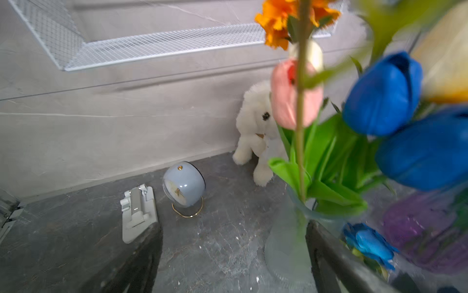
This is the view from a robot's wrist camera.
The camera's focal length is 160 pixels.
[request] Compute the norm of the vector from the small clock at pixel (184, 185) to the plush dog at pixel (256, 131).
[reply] 17.9 cm
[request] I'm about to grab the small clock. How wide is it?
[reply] 8.5 cm
